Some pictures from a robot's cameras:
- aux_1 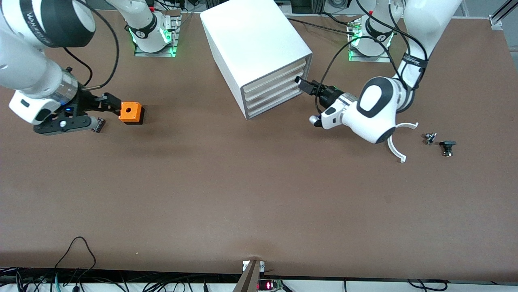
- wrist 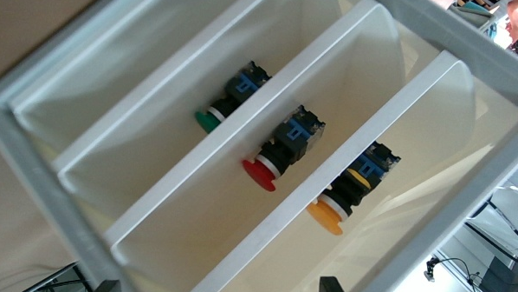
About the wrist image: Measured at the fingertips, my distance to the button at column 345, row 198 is 139 mm.
